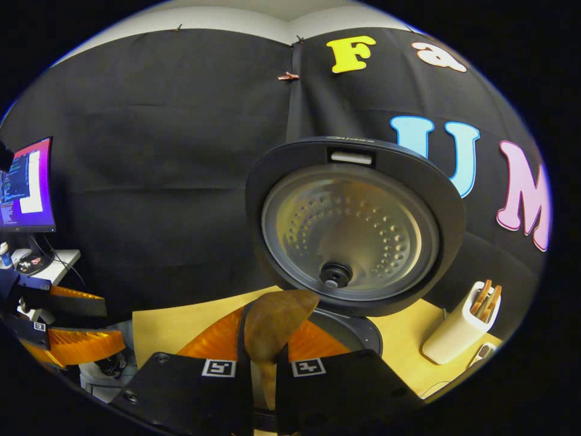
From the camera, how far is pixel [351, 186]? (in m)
0.161 m
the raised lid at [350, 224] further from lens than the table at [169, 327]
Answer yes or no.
no
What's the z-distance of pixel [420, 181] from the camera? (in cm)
12.3 cm
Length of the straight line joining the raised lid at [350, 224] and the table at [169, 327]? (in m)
0.497 m
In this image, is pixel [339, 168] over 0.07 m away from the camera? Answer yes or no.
yes
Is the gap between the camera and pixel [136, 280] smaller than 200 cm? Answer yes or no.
yes
